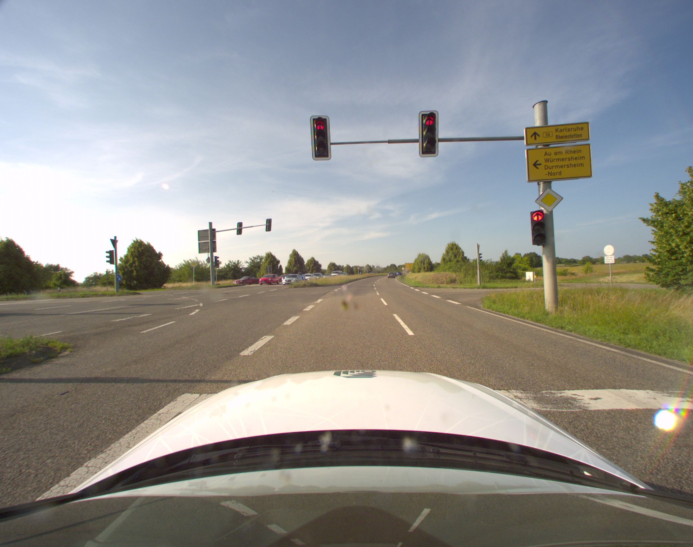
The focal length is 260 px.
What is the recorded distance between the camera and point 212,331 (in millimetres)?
6866

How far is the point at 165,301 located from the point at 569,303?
1979 cm

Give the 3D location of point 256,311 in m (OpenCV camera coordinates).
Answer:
(-3.93, 1.60, 10.75)

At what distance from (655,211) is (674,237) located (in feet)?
5.54

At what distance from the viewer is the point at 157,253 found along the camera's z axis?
4060cm

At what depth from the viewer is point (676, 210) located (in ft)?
36.9

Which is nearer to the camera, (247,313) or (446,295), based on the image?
(247,313)

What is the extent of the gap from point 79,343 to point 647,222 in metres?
21.5

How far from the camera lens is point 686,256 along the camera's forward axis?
35.3ft

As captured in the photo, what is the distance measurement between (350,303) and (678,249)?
14118 mm

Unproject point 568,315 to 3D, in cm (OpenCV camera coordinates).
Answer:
(636, 124, 759)

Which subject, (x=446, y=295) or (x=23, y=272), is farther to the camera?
(x=23, y=272)

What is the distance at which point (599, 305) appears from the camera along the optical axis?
26.6ft

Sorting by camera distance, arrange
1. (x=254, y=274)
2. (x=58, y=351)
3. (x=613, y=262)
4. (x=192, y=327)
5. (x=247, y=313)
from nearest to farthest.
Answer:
(x=58, y=351), (x=192, y=327), (x=247, y=313), (x=613, y=262), (x=254, y=274)

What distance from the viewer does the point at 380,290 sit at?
2225 centimetres

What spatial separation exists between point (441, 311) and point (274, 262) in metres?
62.0

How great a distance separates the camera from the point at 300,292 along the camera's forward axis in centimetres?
2165

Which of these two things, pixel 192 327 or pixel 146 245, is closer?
pixel 192 327

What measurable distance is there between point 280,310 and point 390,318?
15.5 ft

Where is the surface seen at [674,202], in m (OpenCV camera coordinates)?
(14.45, -3.06, 11.57)

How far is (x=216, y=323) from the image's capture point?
809 cm

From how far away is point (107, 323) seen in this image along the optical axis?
8370mm

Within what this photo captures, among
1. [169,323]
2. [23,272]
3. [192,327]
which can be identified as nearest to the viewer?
[192,327]
